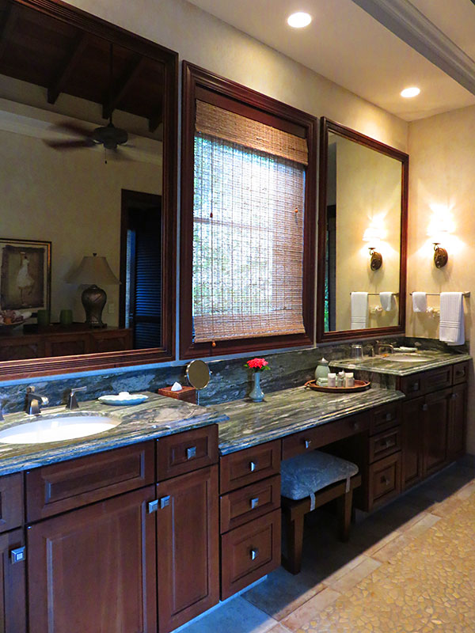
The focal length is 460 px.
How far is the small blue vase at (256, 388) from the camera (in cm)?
263.1
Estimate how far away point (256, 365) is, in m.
2.570
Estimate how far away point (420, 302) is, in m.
3.869
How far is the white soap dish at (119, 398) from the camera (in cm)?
201.0
